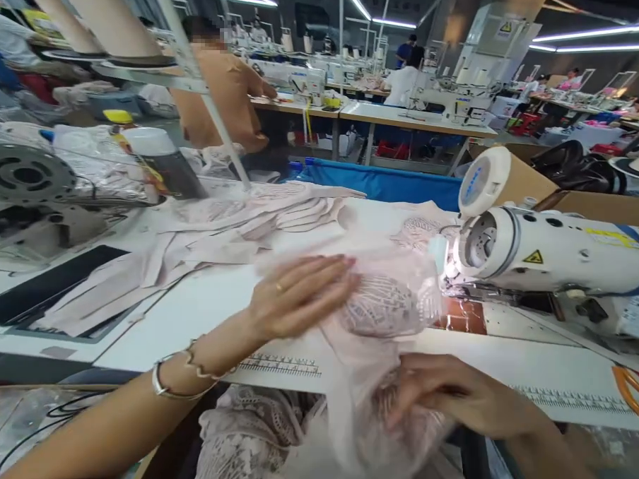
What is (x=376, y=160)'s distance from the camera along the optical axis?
2.07m

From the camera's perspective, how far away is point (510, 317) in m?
0.33

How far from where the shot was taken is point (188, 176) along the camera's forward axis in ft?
1.81

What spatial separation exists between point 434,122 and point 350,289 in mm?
1733

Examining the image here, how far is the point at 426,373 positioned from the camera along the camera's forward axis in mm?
178

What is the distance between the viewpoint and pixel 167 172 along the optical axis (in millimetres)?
525

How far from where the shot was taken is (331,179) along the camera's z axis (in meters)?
0.84

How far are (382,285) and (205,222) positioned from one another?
38.0 centimetres

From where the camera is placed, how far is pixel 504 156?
0.19 m

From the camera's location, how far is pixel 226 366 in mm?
258

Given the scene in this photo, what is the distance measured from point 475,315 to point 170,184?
691 mm

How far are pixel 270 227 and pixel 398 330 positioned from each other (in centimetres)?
39.2

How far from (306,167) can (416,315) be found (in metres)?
0.77

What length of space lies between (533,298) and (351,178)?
726 mm

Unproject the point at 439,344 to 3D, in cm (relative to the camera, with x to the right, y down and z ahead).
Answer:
(18.4, 21.7, 31.5)

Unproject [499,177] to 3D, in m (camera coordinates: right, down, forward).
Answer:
(0.189, -0.088, 0.196)

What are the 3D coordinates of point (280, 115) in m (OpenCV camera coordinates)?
(-0.245, -1.118, 1.605)

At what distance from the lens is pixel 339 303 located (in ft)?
0.63
